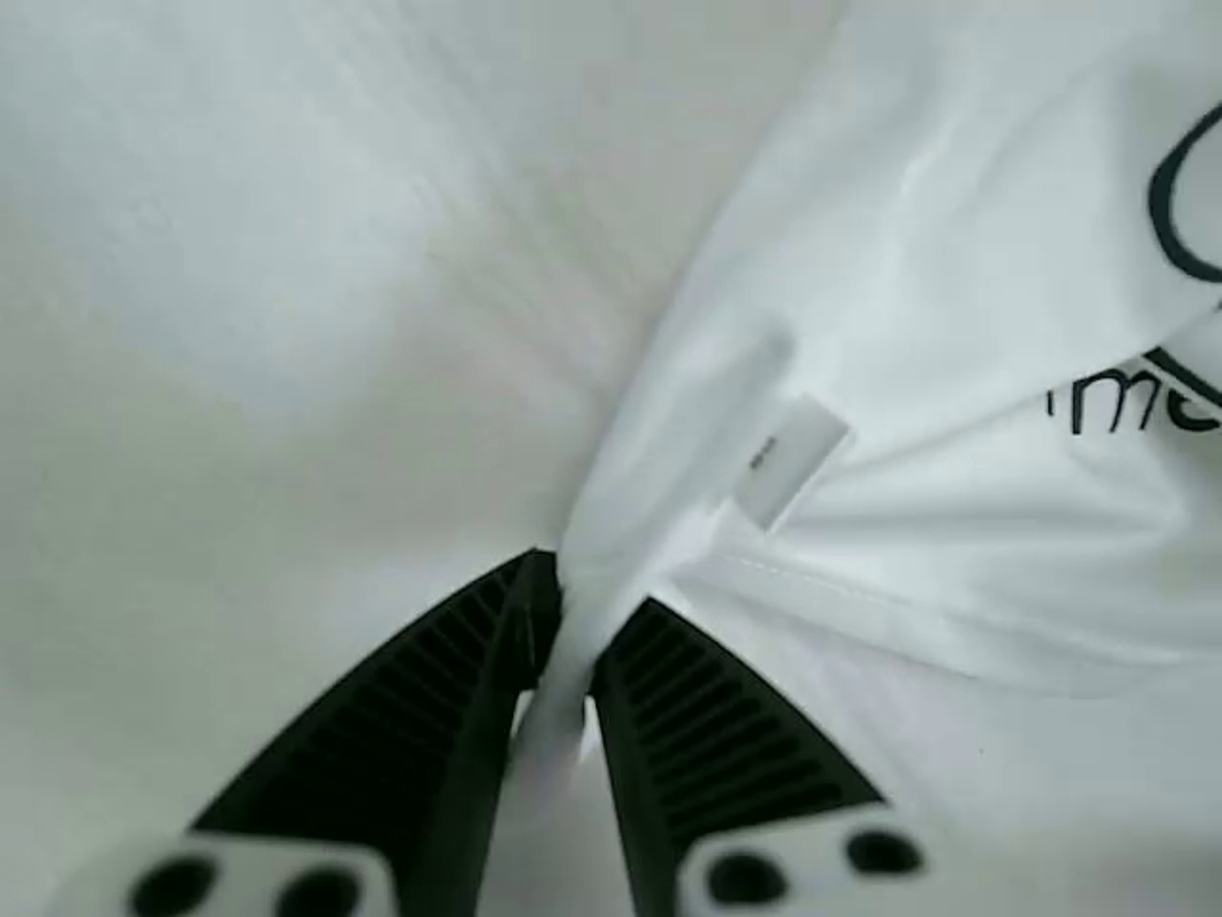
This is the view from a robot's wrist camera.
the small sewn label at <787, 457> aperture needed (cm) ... 1.0
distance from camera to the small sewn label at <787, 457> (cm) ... 15.3
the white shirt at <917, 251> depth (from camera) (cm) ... 15.1
